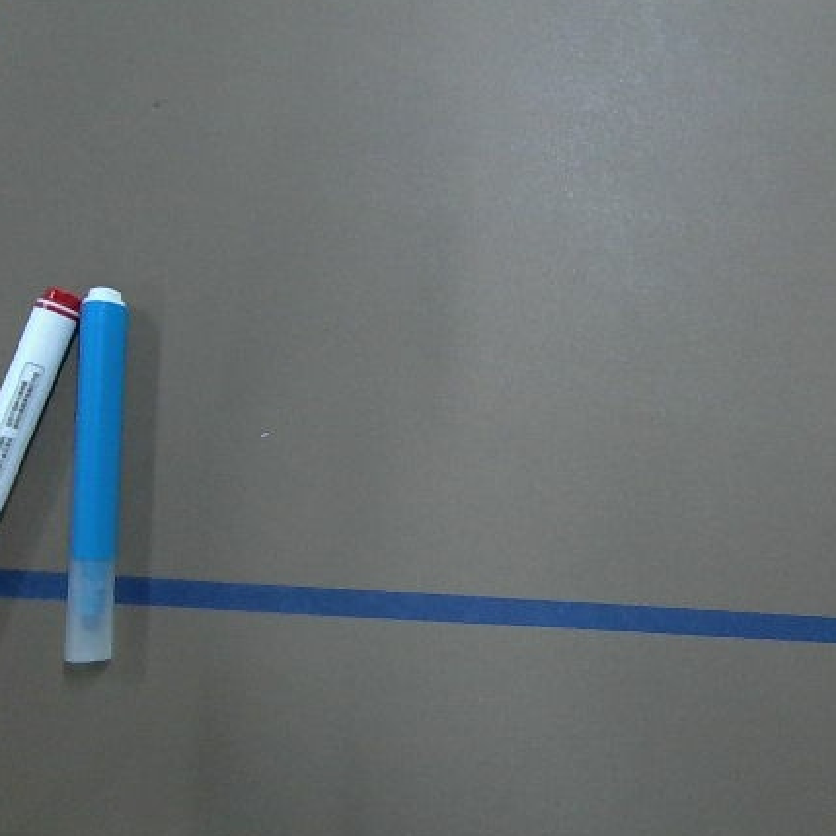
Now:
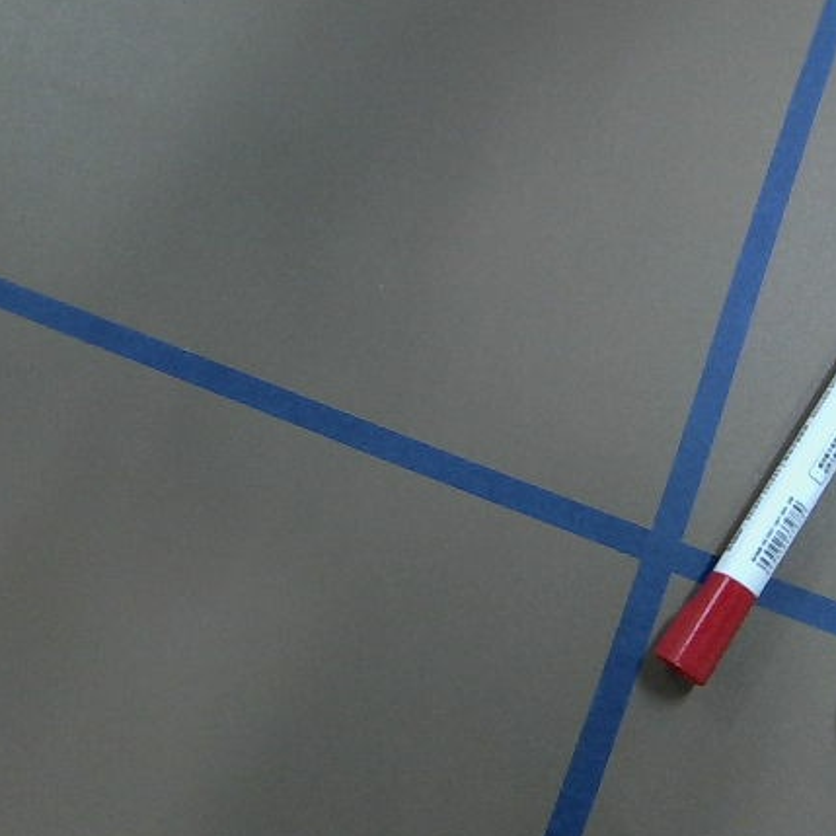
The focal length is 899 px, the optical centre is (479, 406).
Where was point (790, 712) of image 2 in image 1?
[24, 676]
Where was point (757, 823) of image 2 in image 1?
[10, 773]
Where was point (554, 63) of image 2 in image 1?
out of view
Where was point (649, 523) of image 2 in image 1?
out of view
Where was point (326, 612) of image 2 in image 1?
out of view
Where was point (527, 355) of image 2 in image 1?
out of view
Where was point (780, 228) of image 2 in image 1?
out of view
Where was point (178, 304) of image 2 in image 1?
out of view
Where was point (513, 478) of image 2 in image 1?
out of view
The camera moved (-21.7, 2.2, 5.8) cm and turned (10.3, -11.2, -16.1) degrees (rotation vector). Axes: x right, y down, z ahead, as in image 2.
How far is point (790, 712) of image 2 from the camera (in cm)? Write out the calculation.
Match in image 1: (24, 676)
Lens distortion: small
Without the rotation = (24, 676) rotated by (-10.3, 11.2, 16.1) degrees = (131, 717)
Disparity in x = 131 - 790 = -659 px
Pixels from centre = 131 - 479 = -348 px
Depth = (focal length * move right - pixels from centre * move ahead) / disparity = (899 * (-21.7) - (-348) * 5.8) / (-659) = (-19508.3 - (-2018.4)) / (-659) = -17489.9 / (-659) = 26.5 cm
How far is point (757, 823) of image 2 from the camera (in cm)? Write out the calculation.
Match in image 1: (10, 773)
Lens distortion: small
Without the rotation = (10, 773) rotated by (-10.3, 11.2, 16.1) degrees = (86, 808)
Disparity in x = 86 - 757 = -671 px
Pixels from centre = 86 - 479 = -393 px
Depth = (focal length * move right - pixels from centre * move ahead) / disparity = (899 * (-21.7) - (-393) * 5.8) / (-671) = (-19508.3 - (-2279.4)) / (-671) = -17228.9 / (-671) = 25.7 cm
